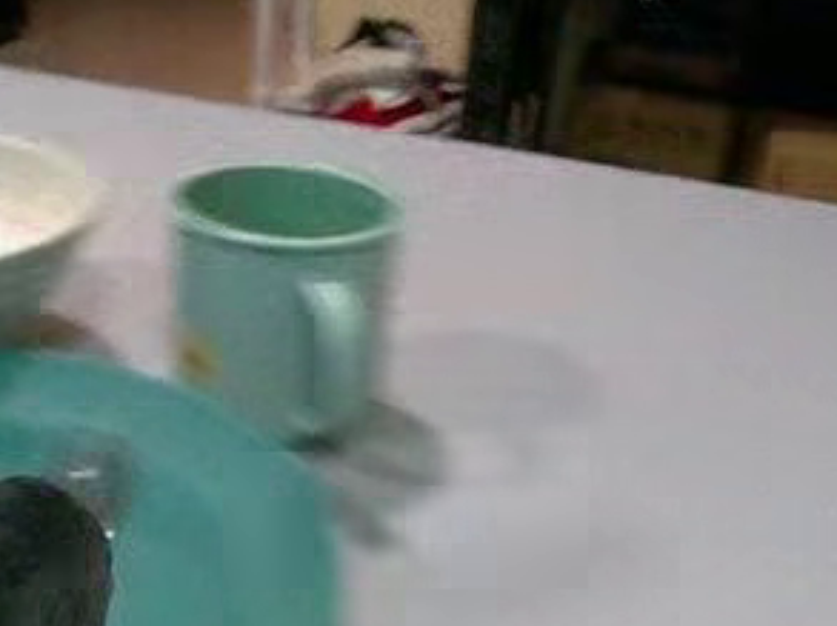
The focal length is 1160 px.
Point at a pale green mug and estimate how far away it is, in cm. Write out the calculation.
Location: (289, 298)
Edge pixels: (172, 304), (387, 304)
Size in pixels = 387 - 172 = 215 px
True size ~ 7.0 cm
Distance = focal length * true size / size in pixels = 1160 * 7.0 / 215 = 37.8 cm
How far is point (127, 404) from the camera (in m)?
0.355
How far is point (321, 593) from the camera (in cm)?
28.2
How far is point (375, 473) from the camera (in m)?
0.386
